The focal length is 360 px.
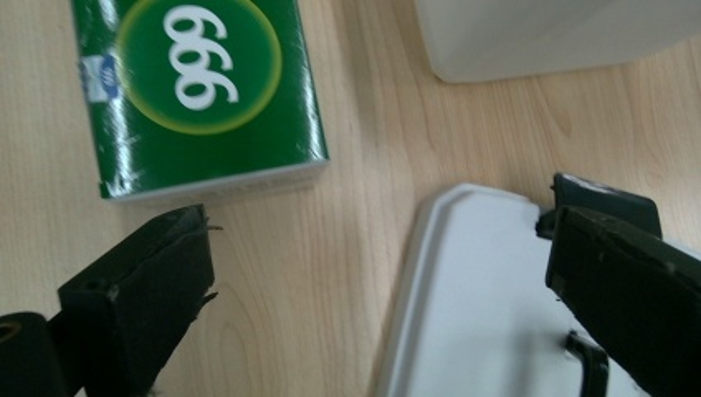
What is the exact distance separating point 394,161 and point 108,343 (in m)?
0.171

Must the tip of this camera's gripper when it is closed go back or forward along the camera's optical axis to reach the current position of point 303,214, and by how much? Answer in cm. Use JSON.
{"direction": "forward", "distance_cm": 8.6}

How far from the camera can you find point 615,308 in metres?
0.070

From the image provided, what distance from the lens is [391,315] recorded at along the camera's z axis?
0.202 m

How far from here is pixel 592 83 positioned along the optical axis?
0.235m

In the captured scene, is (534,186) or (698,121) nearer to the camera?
(534,186)

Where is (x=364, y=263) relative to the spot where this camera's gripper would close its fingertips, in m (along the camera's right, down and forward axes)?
(0.000, 0.028, 0.089)

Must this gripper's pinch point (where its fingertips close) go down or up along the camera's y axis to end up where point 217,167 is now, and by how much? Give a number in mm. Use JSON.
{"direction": "up", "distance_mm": 19}

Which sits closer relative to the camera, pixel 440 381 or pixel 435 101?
pixel 440 381

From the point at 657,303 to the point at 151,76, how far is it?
0.472 feet

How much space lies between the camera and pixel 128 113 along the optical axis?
116mm

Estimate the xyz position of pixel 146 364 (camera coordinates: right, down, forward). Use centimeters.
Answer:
(-3.7, 3.0, 6.5)

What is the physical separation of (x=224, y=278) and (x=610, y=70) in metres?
0.278

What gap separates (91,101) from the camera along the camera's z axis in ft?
0.378

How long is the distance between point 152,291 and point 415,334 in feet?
0.464

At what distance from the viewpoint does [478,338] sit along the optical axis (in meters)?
0.179

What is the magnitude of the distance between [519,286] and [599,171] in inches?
4.24

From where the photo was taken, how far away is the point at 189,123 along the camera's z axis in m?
0.119

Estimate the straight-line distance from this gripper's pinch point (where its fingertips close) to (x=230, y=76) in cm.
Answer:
7.1

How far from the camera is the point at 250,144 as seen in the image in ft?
0.403

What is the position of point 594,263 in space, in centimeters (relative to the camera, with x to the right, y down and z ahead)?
(5.1, 1.4, 7.5)

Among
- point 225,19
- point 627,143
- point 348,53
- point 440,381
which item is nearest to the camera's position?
point 225,19

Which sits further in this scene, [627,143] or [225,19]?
[627,143]

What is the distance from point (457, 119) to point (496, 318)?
11.5cm

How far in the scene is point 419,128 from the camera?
0.213 metres

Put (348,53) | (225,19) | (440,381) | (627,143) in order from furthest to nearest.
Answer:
(627,143) > (348,53) > (440,381) > (225,19)

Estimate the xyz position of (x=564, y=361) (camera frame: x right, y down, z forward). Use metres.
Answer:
(0.113, 0.085, 0.186)
